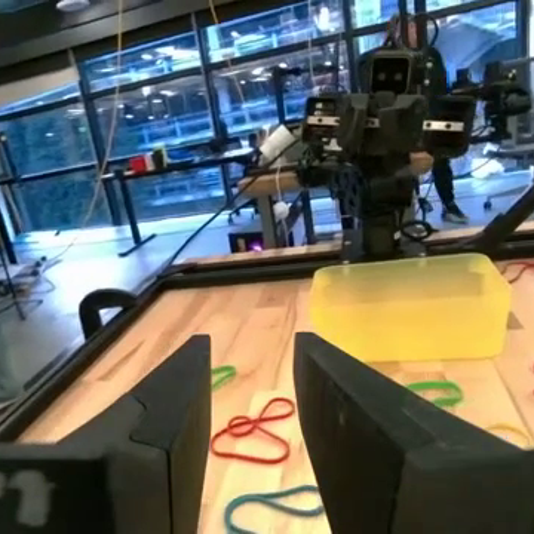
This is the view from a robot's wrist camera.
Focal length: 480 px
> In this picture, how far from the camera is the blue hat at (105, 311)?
Not visible
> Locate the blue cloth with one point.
Not in the image
